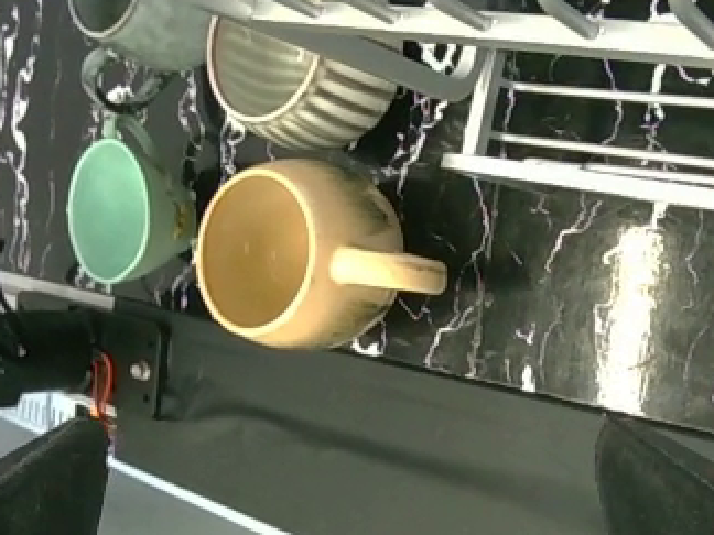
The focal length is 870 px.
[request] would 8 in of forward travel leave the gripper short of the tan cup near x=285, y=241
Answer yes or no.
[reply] yes
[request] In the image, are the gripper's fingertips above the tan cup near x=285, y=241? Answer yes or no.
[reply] No.
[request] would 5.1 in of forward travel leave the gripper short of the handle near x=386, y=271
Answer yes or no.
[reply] yes
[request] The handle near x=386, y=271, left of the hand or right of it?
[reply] Right, judging by the image.
